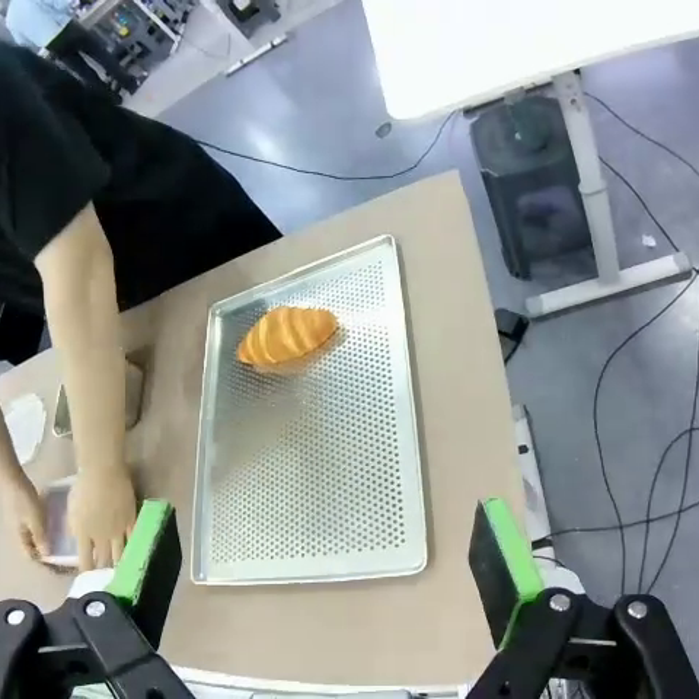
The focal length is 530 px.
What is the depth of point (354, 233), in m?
0.701
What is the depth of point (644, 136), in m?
1.420
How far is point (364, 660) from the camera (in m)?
0.468
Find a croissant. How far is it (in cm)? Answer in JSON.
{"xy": [286, 334], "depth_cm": 63.2}
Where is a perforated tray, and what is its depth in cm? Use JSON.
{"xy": [309, 494], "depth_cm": 57.8}
